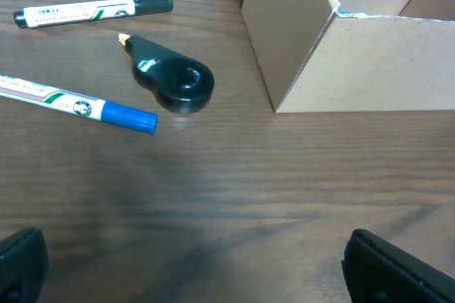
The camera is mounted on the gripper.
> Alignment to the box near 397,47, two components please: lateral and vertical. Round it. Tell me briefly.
I'd say 14 cm right and 3 cm up.
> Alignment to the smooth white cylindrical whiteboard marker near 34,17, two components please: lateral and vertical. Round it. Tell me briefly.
I'd say 13 cm left and 4 cm up.
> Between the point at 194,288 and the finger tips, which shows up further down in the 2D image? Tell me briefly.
In the 2D image, the point at 194,288 appears further down.
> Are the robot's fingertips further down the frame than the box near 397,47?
Yes.
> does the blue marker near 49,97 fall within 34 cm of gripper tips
yes
